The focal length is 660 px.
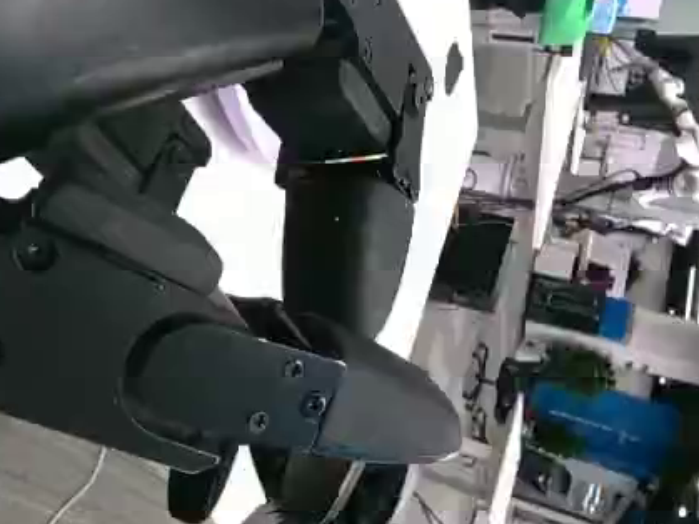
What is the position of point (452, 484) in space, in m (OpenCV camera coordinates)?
(0.555, 1.201, 3.630)

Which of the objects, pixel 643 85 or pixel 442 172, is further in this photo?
pixel 643 85

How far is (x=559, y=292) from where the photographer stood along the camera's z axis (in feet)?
18.37

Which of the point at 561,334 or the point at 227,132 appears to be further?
the point at 561,334

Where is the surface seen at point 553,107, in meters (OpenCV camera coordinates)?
(0.401, -0.306, 1.288)

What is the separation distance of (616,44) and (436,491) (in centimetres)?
245.8

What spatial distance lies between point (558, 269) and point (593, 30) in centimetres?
446.6

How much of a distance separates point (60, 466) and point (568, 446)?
483.5 cm

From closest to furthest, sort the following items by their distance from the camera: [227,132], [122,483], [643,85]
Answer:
1. [227,132]
2. [122,483]
3. [643,85]

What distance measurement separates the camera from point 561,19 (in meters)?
0.99

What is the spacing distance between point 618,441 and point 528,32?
197.23 inches

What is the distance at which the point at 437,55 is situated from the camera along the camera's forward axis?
2.101 feet

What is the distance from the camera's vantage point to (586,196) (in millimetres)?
2616

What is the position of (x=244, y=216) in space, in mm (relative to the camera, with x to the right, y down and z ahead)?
(-56, -25, 349)

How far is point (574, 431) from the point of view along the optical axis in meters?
5.46

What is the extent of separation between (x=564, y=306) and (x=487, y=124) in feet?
14.69

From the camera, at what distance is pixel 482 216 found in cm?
280.8

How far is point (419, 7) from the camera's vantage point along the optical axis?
0.56m

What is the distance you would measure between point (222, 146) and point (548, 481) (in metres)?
5.70

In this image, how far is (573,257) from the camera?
558.9cm

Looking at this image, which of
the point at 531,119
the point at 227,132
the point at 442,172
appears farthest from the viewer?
the point at 531,119

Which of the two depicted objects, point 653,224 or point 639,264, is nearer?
point 653,224

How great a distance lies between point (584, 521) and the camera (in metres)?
5.34
